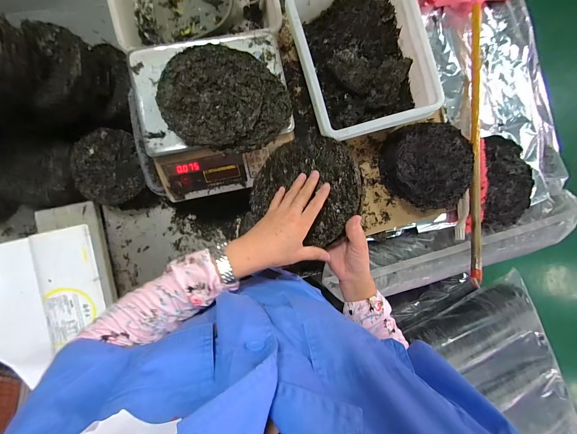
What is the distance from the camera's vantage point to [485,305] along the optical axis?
1.06m

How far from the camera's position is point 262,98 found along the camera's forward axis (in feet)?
1.69

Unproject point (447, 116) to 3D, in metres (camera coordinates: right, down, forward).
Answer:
(0.468, -0.295, 0.775)

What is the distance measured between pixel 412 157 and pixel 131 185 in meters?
0.76

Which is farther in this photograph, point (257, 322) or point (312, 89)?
point (312, 89)

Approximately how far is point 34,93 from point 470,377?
5.322 ft

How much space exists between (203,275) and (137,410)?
154 millimetres

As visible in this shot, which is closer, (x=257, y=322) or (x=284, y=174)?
(x=257, y=322)

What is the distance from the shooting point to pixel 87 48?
64.0 centimetres

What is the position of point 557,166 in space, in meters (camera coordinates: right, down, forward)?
(0.808, -0.150, 0.795)

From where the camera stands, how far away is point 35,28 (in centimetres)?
60.1

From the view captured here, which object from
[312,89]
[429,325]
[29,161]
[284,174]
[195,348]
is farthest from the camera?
[429,325]

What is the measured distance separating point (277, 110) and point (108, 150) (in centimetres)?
50.5

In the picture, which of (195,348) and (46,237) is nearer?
(195,348)

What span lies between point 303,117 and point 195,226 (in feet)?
1.53

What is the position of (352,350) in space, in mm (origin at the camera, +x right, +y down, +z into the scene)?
(64, 133, 265)

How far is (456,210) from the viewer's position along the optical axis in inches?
28.97

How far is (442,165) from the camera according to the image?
67.0 centimetres

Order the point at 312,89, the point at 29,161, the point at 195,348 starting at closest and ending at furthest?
the point at 195,348, the point at 312,89, the point at 29,161

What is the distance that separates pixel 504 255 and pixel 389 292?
14.80 inches

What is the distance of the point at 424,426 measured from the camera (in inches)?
8.31

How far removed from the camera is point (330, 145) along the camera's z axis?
44.4 cm

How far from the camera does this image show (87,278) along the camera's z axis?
2.448 feet
